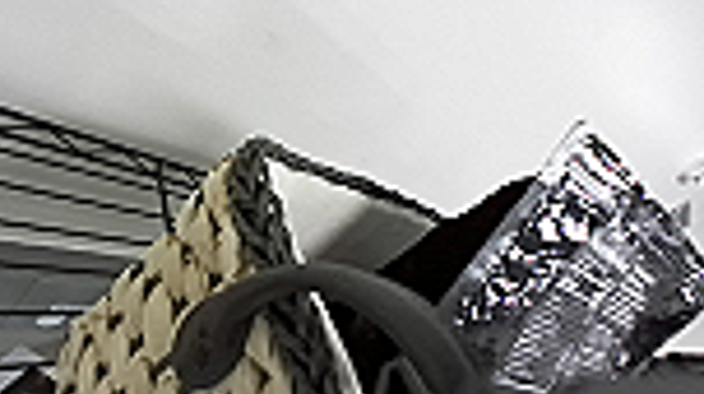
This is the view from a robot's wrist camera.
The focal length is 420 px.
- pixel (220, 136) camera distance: 45.8cm
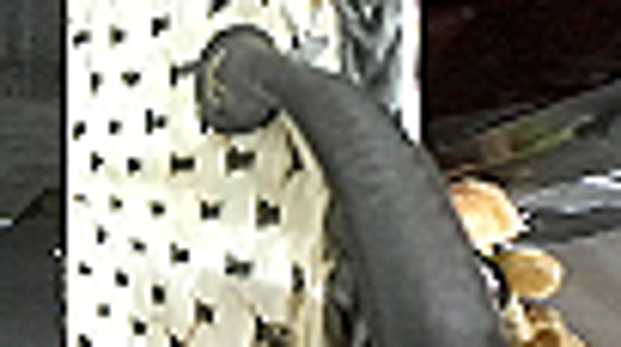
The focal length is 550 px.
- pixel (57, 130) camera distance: 75.9cm
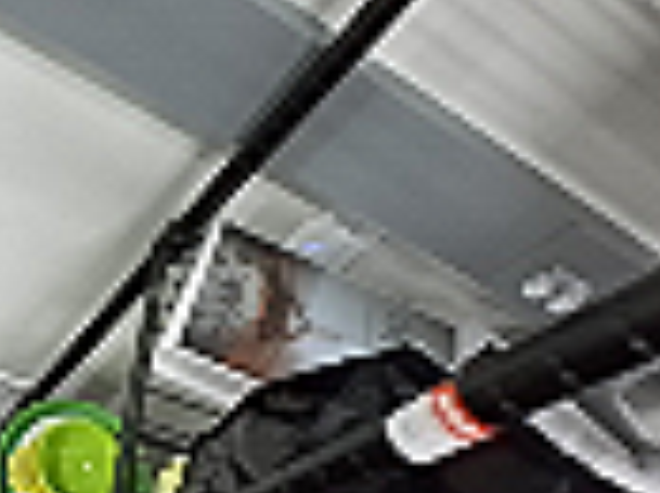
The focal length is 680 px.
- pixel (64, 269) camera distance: 71.0cm
